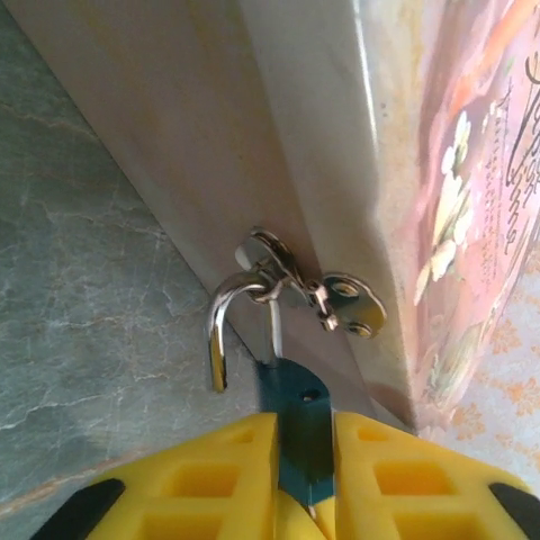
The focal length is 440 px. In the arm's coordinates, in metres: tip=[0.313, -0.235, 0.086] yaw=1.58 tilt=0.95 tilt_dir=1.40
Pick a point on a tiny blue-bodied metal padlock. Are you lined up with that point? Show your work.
Tiny blue-bodied metal padlock: at (296, 394)
Going straight down, the gripper lands at: (304, 434)
Gap right in the image ≈ 0.002 m
Gap up in the image ≈ 0.008 m
Image right, in the arm's axes = (cos(yaw), sin(yaw)) = (cos(1.58), sin(1.58)) = (-0.009, 1.000)
Image up, in the arm's axes = (-sin(yaw), cos(yaw)) = (-1.000, -0.009)
Move = gap right × image right + gap up × image up = 0.002 × (-0.009, 1.000) + 0.008 × (-1.000, -0.009) = (-0.008, 0.002) m
New position = tip + move = (0.313, -0.235) + (-0.008, 0.002) = (0.305, -0.233) m
Length of the move = √((-0.008)² + 0.002²) = 0.008 m
Lined up (within 0.02 m)? 0.008 < 0.02, so yes
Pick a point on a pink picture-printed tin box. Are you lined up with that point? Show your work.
Pink picture-printed tin box: at (485, 168)
Going straight down, the gripper lands at: (304, 434)
Gap right in the image ≈ 0.054 m
Gap up in the image ≈ 0.044 m
Image right, in the arm's axes = (cos(yaw), sin(yaw)) = (cos(1.58), sin(1.58)) = (-0.009, 1.000)
Image up, in the arm's axes = (-sin(yaw), cos(yaw)) = (-1.000, -0.009)
Move = gap right × image right + gap up × image up = 0.054 × (-0.009, 1.000) + 0.044 × (-1.000, -0.009) = (-0.044, 0.054) m
New position = tip + move = (0.313, -0.235) + (-0.044, 0.054) = (0.269, -0.181) m
Length of the move = √((-0.044)² + 0.054²) = 0.070 m
Lined up (within 0.02 m)? 0.070 ≥ 0.02, so no
